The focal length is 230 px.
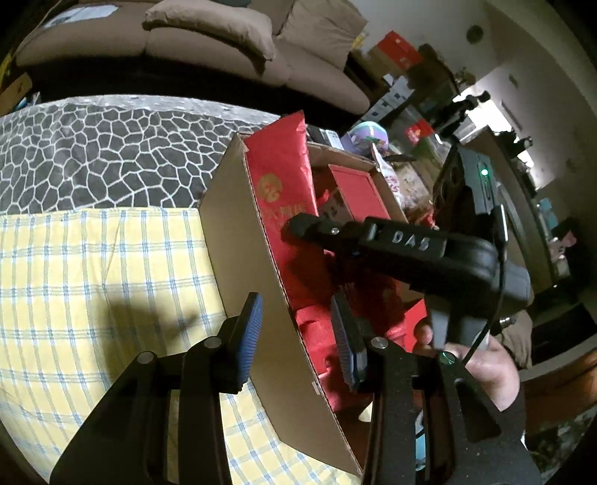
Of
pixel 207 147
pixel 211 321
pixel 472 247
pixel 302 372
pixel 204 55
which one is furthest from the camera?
pixel 204 55

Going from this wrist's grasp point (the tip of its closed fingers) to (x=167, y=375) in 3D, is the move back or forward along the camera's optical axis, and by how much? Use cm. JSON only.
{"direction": "back", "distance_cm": 6.7}

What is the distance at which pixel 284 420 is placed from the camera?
18.8cm

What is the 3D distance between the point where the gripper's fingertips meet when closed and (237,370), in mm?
64

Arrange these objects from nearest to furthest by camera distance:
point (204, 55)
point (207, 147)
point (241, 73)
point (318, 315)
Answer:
point (318, 315) → point (207, 147) → point (204, 55) → point (241, 73)

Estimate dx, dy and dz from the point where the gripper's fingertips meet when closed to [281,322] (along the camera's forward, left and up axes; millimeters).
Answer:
(29, 11, -24)

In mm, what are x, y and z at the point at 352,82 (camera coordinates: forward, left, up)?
(1172, -348, 995)

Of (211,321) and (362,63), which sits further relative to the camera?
(362,63)

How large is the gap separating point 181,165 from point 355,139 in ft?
1.49

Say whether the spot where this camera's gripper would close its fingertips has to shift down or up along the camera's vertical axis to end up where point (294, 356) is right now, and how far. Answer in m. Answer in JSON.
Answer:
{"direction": "down", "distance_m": 0.049}

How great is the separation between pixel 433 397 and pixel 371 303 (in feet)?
0.55

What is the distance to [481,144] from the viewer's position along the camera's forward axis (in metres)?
1.32

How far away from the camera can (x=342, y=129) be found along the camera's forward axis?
1336mm

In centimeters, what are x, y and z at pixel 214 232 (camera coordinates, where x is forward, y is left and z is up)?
(24.9, 9.2, 1.0)

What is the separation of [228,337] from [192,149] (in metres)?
0.33

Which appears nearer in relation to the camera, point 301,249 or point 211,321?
point 301,249

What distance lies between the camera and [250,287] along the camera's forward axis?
0.19 m

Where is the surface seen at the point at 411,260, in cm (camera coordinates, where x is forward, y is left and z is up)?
(10.7, -5.8, -1.0)

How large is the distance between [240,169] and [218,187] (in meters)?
0.06

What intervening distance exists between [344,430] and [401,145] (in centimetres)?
73.8

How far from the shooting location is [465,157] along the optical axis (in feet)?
0.40

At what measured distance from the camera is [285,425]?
0.19 m

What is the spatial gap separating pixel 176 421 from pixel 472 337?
283mm

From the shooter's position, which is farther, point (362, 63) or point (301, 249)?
point (362, 63)

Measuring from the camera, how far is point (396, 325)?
8.73 inches

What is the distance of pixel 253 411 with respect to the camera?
218 millimetres

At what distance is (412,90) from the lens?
1.56 metres
